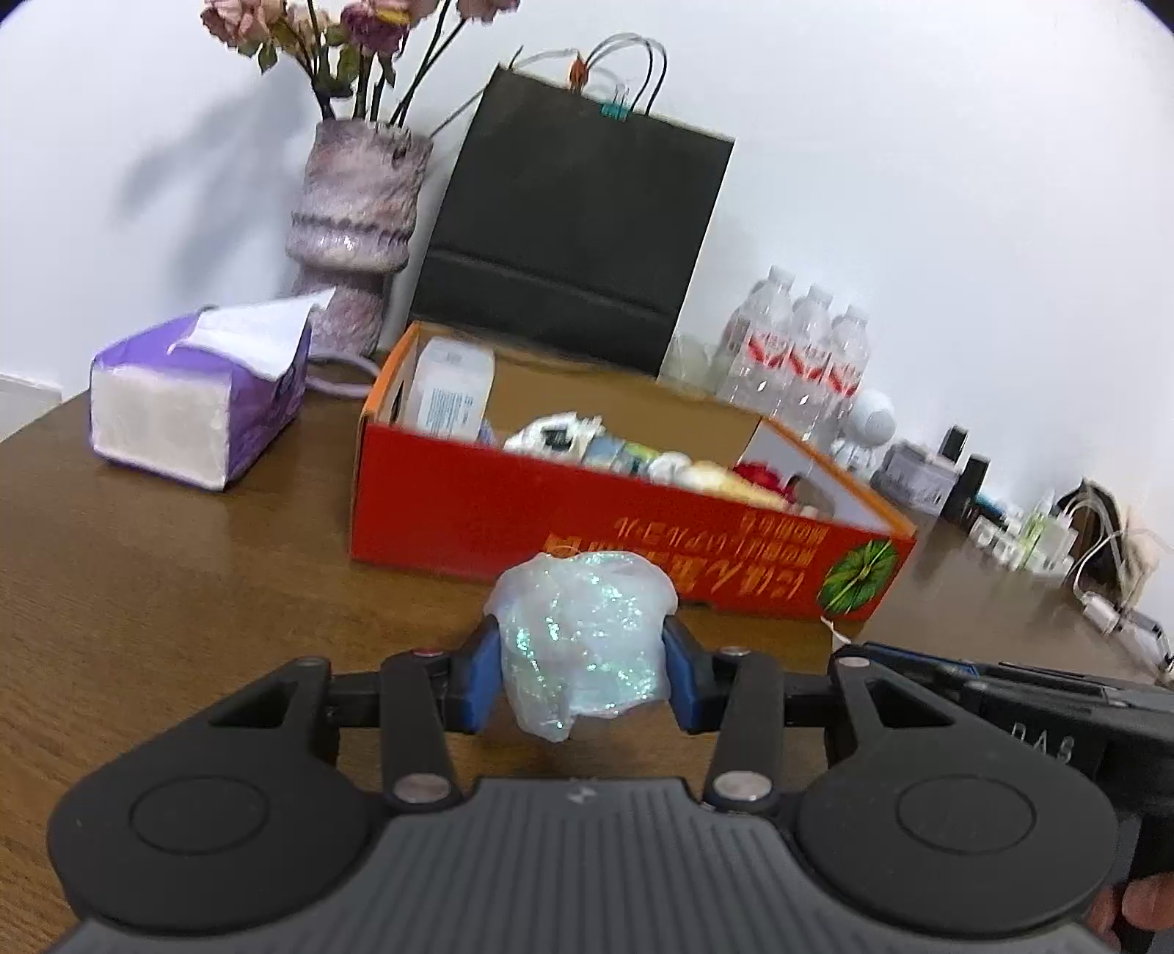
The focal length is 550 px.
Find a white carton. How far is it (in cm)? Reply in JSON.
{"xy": [450, 393], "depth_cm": 26.5}
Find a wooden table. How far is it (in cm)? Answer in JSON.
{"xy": [147, 588], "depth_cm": 16.9}
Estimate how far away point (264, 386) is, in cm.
25.5
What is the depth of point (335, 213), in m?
0.417
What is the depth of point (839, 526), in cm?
27.7
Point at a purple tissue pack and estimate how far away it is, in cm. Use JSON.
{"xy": [195, 401], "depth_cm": 21.9}
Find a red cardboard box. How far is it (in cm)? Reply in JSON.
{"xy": [588, 525], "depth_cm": 24.5}
